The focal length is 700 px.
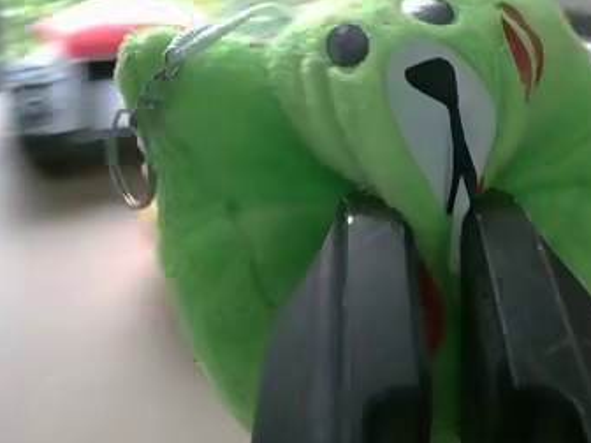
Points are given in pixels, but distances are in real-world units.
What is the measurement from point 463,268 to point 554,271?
0.013 meters

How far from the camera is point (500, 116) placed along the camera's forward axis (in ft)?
0.292

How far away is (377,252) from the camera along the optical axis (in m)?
0.076

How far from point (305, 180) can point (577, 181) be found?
0.142 ft

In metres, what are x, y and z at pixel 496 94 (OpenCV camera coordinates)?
(0.026, -0.017, 0.089)

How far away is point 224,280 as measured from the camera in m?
0.110

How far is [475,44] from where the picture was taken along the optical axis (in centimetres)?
8.8

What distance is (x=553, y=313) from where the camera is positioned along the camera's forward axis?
0.067 m

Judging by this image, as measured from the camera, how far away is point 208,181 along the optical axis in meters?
0.112

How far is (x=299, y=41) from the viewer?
9.8 centimetres

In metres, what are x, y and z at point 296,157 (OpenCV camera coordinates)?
(0.000, -0.009, 0.101)

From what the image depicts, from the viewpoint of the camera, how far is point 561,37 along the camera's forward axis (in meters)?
0.102

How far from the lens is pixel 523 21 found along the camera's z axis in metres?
0.098

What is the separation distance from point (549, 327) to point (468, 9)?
49 mm

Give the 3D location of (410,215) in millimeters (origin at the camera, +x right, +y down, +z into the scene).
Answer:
(15, -1, 87)
